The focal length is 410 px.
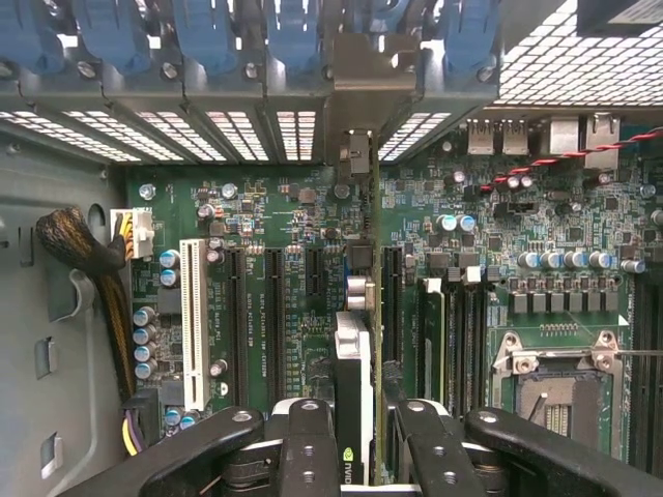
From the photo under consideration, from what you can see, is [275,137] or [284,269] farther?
[284,269]

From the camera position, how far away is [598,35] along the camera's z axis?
9.3 centimetres

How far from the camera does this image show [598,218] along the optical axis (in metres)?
0.226

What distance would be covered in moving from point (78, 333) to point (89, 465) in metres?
0.062

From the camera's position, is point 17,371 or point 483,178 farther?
point 483,178

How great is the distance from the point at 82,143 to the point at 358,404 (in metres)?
0.142

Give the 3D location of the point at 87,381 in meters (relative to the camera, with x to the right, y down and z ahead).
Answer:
(-0.111, 0.058, 0.184)

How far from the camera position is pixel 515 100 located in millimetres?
178

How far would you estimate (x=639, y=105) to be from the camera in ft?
0.611

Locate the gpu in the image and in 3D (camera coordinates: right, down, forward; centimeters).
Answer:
[352,393], at (0.7, 4.6, 13.4)

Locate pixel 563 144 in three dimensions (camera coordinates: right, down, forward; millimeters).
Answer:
(112, -52, 194)

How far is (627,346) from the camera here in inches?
9.06

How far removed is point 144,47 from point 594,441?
11.23 inches

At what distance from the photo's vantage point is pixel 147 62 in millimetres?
99

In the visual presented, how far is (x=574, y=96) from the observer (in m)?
0.172

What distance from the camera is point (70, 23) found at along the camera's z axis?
9.7cm

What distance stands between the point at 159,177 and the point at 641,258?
26.9cm

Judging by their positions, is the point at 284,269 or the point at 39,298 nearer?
the point at 39,298
